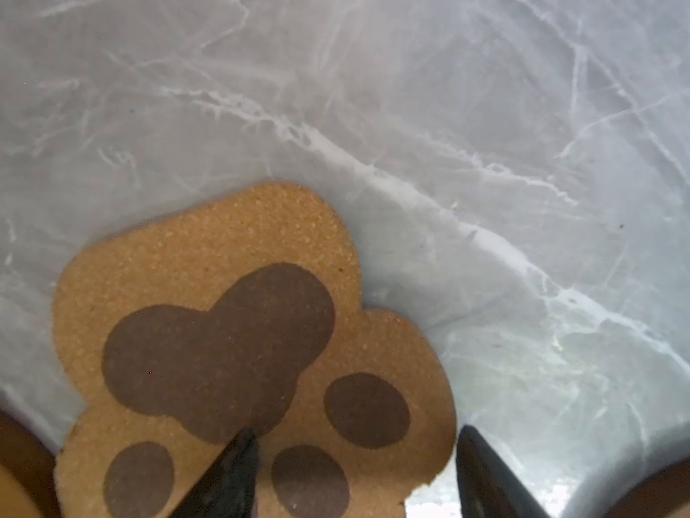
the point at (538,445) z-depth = 10.0 centimetres
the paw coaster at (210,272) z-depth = 9.8 centimetres
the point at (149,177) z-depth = 10.3 centimetres
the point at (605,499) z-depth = 10.0 centimetres
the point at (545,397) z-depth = 10.0 centimetres
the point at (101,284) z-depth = 10.0 centimetres
